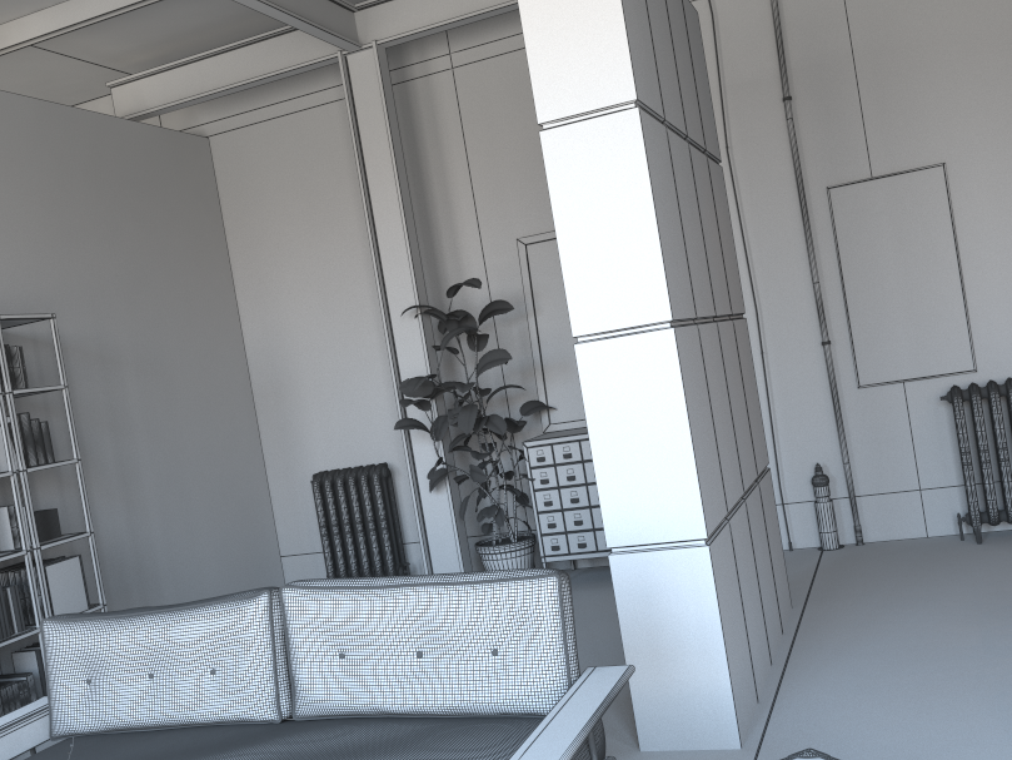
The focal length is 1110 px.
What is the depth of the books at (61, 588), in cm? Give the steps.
Edge pixels: (62, 557), (68, 614)
True span ≈ 31.6 cm
Span in pixels = √((68 - 62)² + (614 - 557)²) = 57 px
Depth = focal length · true span / span in pixels = 1110 · 31.6 / 57 = 615.4 cm
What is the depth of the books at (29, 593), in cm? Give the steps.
Edge pixels: (63, 556), (29, 624)
True span ≈ 42.1 cm
Span in pixels = √((63 - 29)² + (624 - 556)²) = 76 px
Depth = focal length · true span / span in pixels = 1110 · 42.1 / 76 = 614.9 cm
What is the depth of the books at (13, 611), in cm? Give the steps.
Edge pixels: (11, 583), (21, 633)
True span ≈ 27.3 cm
Span in pixels = √((21 - 11)² + (633 - 583)²) = 51 px
Depth = focal length · true span / span in pixels = 1110 · 27.3 / 51 = 594.2 cm
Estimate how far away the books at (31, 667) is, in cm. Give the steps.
Edge pixels: (24, 647), (33, 700)
True span ≈ 29.0 cm
Span in pixels = √((33 - 24)² + (700 - 647)²) = 54 px
Depth = focal length · true span / span in pixels = 1110 · 29.0 / 54 = 596.1 cm
